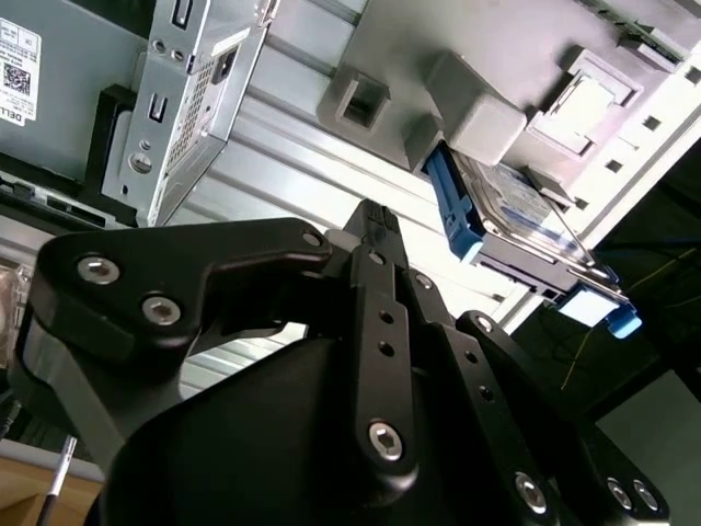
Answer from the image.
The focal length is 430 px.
I'd like the distance from the camera to the disk at pixel <515, 235>.
0.231 metres
Is the point at <347, 20> less than 0.2 metres out from the lens? Yes or no?
No
Is the camera more than 0.15 metres away from the point at <403, 56>? Yes or no?
Yes
depth of the point at <622, 146>
0.353 metres
Is the separation between the point at <124, 151> and the camera under 0.41 metres? Yes or no?
Yes
